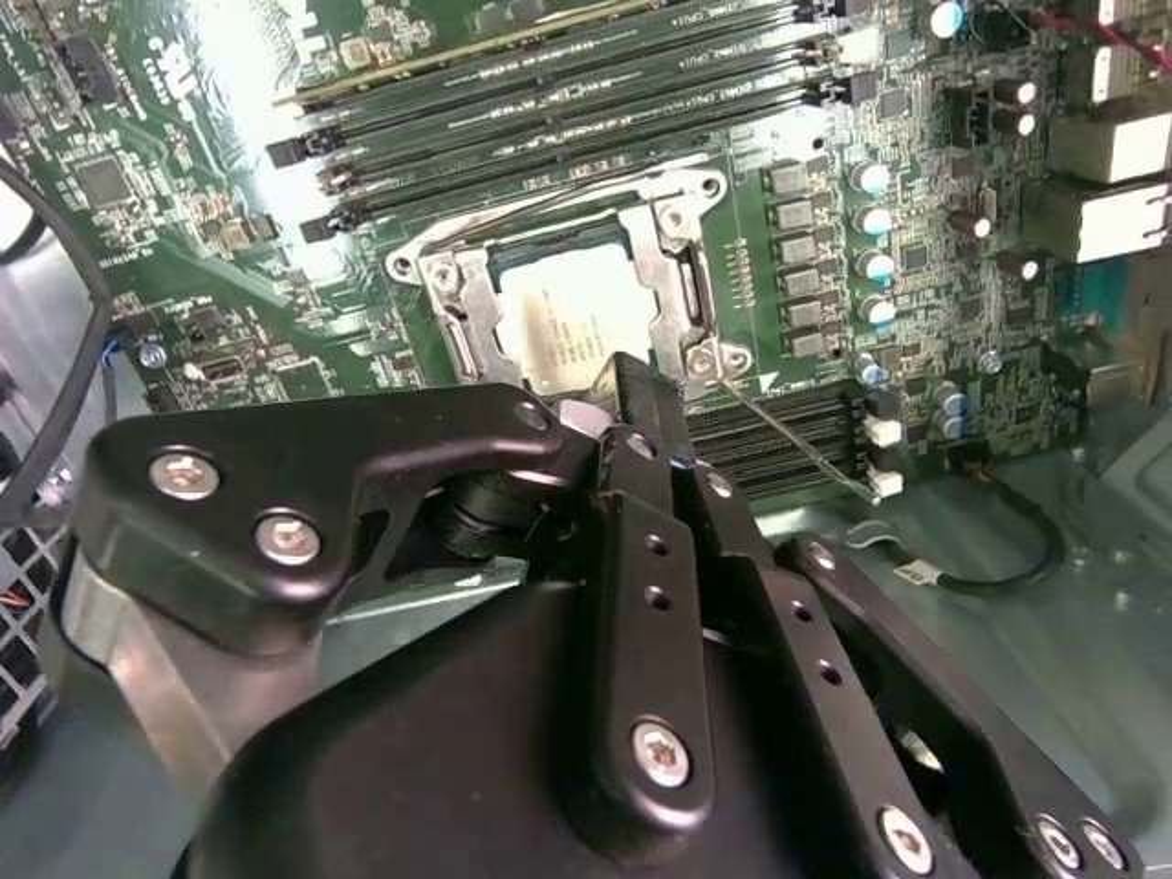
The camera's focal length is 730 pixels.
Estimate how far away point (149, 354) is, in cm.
23.3
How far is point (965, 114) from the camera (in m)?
0.20
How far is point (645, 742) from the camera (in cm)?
6.3
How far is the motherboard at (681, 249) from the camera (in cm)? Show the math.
Actual size: about 30.1 cm
Endpoints: (94, 249), (1138, 249)
Size in the image = 1138 - 94 = 1044 px
Depth = focal length * actual size / size in the image = 730 * 30.1 / 1044 = 21.0 cm
